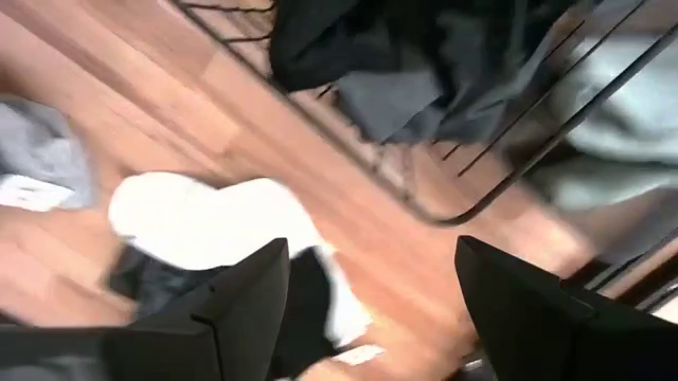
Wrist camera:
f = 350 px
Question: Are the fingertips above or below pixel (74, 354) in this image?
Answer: above

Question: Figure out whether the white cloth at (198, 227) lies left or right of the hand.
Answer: left

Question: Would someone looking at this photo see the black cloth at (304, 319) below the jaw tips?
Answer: yep

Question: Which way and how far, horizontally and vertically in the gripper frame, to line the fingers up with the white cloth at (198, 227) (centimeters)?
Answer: 14.6 left; 8.5 down

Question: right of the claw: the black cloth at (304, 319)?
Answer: nope

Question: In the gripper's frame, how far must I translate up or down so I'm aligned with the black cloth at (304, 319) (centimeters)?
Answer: 18.6 down

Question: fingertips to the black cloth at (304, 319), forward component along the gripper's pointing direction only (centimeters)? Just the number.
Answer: 18.4

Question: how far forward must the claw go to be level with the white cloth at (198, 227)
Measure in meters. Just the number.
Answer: 0.187

